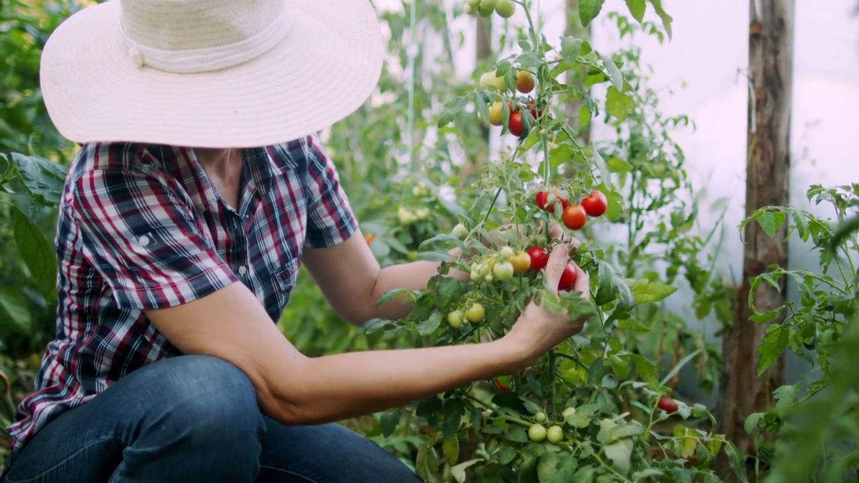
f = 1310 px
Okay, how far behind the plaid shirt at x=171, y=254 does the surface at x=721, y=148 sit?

~0.77 m

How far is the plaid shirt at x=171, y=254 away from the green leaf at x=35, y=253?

~0.44 m

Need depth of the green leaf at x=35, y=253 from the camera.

~1.90 m

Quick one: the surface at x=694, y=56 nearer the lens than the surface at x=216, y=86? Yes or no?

no

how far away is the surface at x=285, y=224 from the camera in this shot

~1.76 m

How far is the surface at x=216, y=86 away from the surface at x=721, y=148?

~1.08 m

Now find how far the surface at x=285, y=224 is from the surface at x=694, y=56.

~0.96 m

